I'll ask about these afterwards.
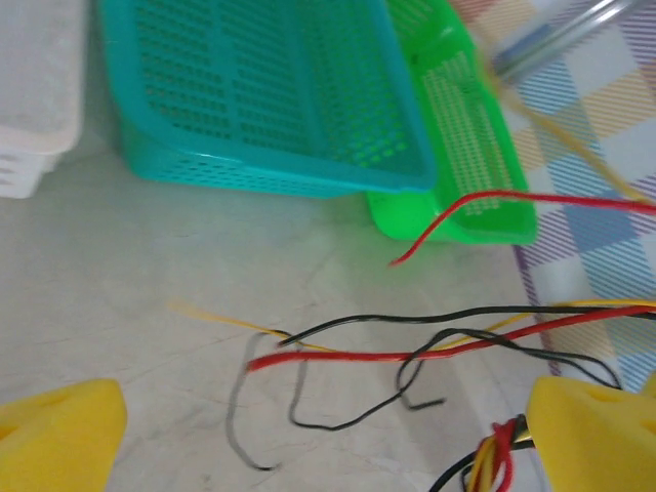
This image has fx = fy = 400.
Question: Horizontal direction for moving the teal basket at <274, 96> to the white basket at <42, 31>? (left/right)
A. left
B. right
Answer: A

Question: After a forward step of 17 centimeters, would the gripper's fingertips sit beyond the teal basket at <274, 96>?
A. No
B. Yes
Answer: A

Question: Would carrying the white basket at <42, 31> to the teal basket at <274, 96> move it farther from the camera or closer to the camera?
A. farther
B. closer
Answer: A

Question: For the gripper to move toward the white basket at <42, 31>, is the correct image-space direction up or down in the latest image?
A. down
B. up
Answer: B

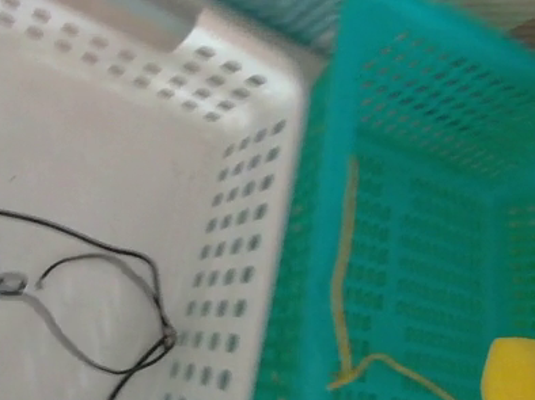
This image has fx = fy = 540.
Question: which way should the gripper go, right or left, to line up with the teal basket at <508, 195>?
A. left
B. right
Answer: B

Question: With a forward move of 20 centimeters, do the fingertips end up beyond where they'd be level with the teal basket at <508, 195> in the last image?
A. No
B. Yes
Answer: A

